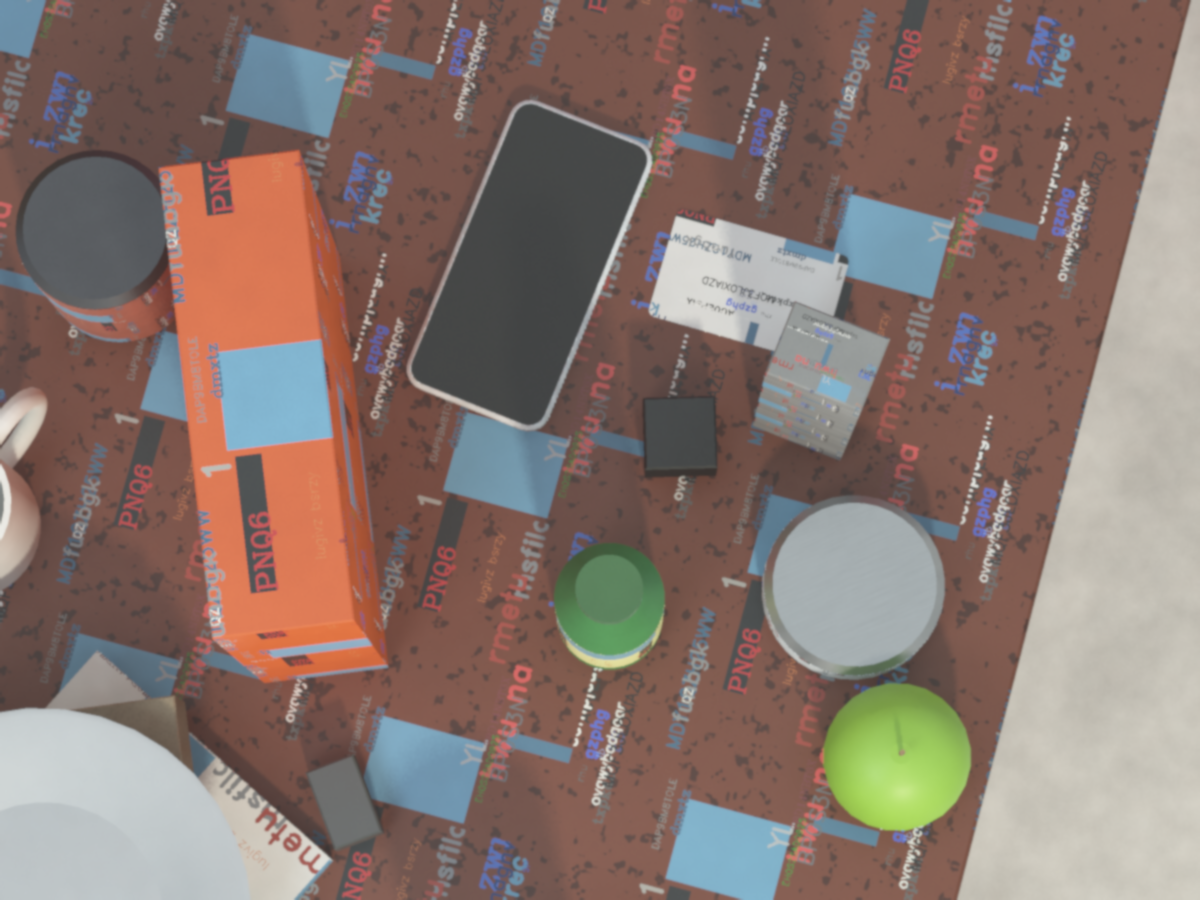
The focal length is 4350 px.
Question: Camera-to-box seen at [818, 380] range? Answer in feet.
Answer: Somewhere near 6.2 feet.

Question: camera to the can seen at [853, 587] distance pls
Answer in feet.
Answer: Approximately 6.7 feet.

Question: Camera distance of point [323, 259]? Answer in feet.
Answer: Somewhere near 6.3 feet.

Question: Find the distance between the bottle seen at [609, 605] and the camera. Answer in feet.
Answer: Depth: 6.3 feet.

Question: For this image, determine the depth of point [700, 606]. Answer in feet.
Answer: It's roughly 6.8 feet from the lens.

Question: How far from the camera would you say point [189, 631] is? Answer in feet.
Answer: That's 6.8 feet.

